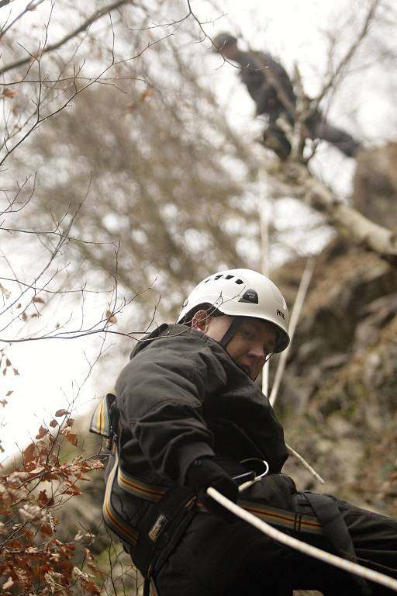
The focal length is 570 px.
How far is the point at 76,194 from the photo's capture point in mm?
13547

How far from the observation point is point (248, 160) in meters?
12.6

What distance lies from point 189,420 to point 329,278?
8247 millimetres

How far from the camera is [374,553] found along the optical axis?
266 centimetres

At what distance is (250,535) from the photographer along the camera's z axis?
98.7 inches

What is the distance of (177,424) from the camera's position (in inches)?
87.0

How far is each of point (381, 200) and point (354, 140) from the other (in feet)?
4.23

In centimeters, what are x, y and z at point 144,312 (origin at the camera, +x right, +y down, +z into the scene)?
(-127, 34, 1335)

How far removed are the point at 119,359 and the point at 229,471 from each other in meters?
10.4

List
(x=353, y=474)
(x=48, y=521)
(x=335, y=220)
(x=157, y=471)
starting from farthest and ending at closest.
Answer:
(x=335, y=220), (x=353, y=474), (x=48, y=521), (x=157, y=471)

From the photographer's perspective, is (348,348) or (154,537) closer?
(154,537)

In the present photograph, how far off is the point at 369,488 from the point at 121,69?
20.1ft

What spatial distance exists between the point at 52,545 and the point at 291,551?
1483 mm

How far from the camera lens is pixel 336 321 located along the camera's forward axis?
893 centimetres

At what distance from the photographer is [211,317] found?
3.50m

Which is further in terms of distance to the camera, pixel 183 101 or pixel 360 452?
pixel 183 101

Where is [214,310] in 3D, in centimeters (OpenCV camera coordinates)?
(10, 8, 343)

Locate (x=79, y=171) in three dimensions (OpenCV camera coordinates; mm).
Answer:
(-2909, -3099, 13828)

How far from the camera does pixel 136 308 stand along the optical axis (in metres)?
13.4

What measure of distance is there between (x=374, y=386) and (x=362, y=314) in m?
2.00

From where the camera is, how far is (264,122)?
8.59m

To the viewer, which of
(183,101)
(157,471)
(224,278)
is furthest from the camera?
(183,101)

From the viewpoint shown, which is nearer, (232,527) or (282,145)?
(232,527)
